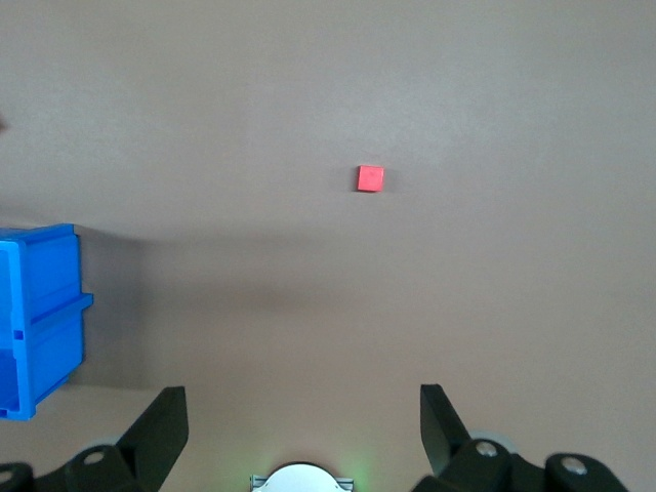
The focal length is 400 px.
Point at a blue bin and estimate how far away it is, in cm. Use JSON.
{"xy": [44, 301], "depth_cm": 55.8}
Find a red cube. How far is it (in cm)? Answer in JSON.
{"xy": [370, 176], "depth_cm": 58.2}
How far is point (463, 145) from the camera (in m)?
0.60
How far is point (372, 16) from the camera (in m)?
0.57
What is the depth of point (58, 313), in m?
0.58
